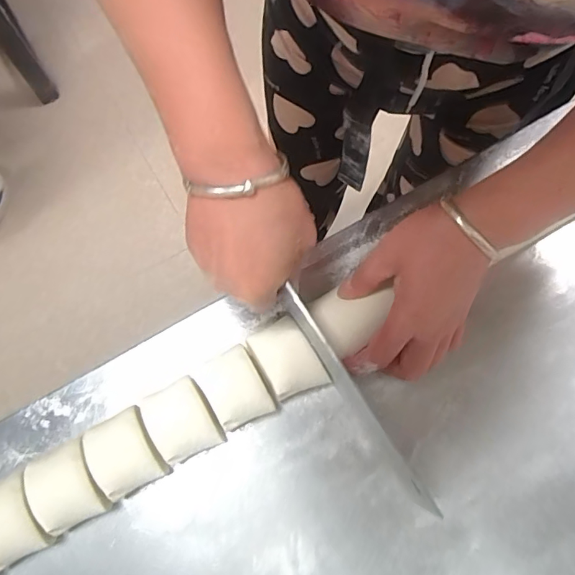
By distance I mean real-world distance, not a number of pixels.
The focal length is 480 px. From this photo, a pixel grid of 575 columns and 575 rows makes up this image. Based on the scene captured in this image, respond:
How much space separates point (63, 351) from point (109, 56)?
2.708 ft

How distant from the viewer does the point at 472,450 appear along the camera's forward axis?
0.359 meters

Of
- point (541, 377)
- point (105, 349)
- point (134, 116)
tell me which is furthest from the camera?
point (134, 116)

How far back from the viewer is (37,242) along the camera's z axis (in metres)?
1.215

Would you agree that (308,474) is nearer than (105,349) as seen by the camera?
Yes

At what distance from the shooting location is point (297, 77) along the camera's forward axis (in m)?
0.540

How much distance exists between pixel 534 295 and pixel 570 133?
153mm

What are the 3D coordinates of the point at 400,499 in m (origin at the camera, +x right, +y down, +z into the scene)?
(0.083, 0.155, 0.349)

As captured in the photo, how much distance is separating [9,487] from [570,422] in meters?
0.413

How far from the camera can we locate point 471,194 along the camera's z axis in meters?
0.305

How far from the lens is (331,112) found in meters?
0.581

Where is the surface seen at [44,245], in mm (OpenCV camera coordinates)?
(-616, -106, 1212)

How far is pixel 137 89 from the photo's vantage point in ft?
4.346

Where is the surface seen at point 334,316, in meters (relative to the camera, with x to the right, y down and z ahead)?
(0.036, 0.022, 0.365)

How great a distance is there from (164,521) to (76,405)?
0.112 meters

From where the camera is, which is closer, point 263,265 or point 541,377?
point 263,265

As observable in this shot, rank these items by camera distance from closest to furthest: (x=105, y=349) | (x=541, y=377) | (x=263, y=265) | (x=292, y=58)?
1. (x=263, y=265)
2. (x=541, y=377)
3. (x=292, y=58)
4. (x=105, y=349)

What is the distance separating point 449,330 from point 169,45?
10.05 inches

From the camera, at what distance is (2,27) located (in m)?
1.068

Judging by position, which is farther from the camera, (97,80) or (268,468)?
(97,80)

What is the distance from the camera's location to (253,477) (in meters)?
0.354

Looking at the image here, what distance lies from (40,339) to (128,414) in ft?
3.058

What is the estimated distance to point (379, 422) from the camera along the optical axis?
367 mm
